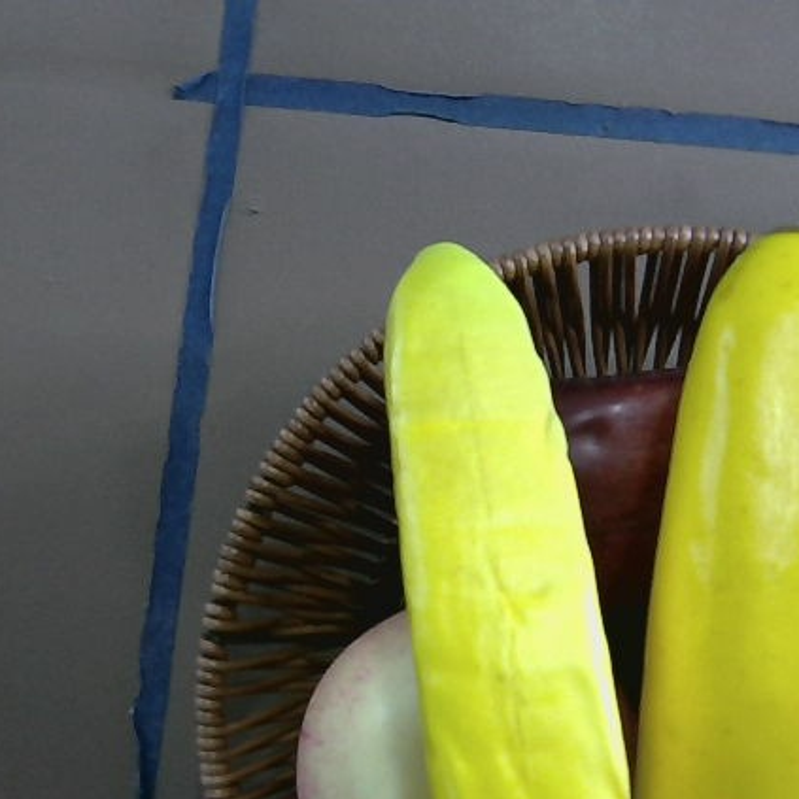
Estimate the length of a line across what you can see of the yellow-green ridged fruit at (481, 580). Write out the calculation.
Real span ~ 3.3 cm
Edges: (405, 591), (592, 566)
Span in pixels = sqrt((592 - 405)**2 + (591 - 566)**2) = 189 px
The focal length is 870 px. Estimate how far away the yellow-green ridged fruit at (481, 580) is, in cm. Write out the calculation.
Distance from the camera = focal length * real span / span in pixels = 870 * 3.3 / 189 = 15.2 cm
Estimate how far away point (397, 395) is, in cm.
16.2
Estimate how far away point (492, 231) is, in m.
0.261
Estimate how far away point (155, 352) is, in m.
0.263
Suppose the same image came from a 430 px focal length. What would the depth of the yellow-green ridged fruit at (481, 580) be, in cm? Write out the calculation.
Distance from the camera = focal length * real span / span in pixels = 430 * 3.3 / 189 = 7.5 cm
